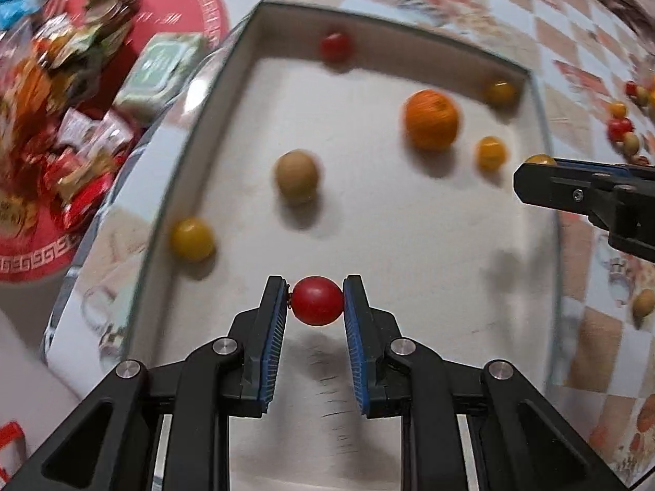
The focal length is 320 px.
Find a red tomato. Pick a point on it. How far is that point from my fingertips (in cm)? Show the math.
Where the fingertips would meet: at (314, 285), depth ~ 13.1 cm
Red tomato: at (318, 300), depth ~ 11.3 cm
Forward = object depth - fingertip depth = 11.3 - 13.1 = -1.8 cm
Right of the fingertips ~ 0.1 cm
Down from the fingertips ~ 0.1 cm
Distance = sqrt(forward**2 + right**2 + down**2) = sqrt((-1.8)**2 + 0.1**2 + 0.1**2) = 1.8 cm
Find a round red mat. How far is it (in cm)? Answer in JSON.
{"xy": [186, 3], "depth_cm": 51.0}
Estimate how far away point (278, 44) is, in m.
0.216
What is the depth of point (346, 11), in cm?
18.9
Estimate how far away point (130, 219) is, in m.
0.171
